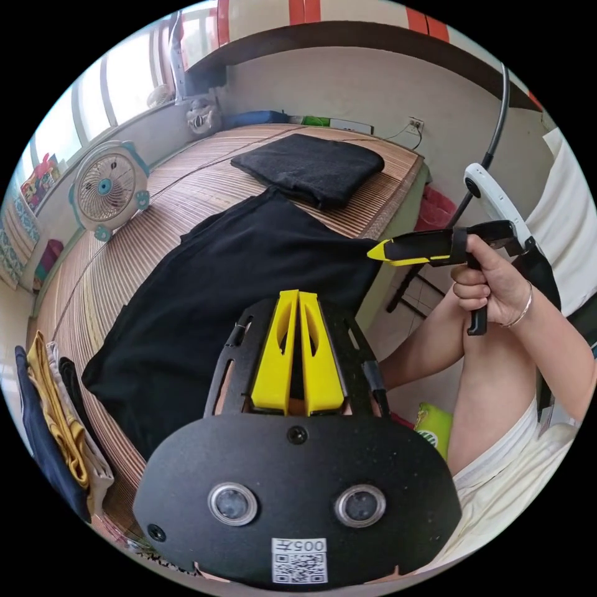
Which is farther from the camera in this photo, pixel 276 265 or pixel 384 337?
pixel 384 337

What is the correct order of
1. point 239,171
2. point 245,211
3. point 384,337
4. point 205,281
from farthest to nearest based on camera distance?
1. point 384,337
2. point 239,171
3. point 245,211
4. point 205,281

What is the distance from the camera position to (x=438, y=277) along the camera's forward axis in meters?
1.011

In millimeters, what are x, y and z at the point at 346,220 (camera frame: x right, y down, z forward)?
(101, -186, 360)

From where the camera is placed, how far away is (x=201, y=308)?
270 mm

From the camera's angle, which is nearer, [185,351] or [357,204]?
[185,351]

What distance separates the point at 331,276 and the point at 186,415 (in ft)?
1.062

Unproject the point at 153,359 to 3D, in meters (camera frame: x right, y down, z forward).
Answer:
(-0.251, 0.094, 0.225)

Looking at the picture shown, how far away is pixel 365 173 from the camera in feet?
1.292

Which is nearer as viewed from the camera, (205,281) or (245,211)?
(205,281)

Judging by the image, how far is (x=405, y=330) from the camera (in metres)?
0.873

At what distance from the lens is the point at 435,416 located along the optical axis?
34.4 centimetres

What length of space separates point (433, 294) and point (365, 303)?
3.222ft

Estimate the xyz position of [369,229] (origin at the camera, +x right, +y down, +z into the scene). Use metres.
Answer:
(0.148, -0.162, 0.349)

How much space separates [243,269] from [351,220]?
25.5cm

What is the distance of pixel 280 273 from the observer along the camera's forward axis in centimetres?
30.2

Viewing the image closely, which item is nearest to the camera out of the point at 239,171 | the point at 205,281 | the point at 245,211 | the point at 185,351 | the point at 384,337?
the point at 185,351

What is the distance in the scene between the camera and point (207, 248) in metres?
0.330

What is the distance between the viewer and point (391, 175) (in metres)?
0.483

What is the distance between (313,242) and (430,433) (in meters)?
0.557

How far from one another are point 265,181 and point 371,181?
0.325 m

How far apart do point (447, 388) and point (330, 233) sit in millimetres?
1083

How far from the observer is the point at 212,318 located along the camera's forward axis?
0.864 feet
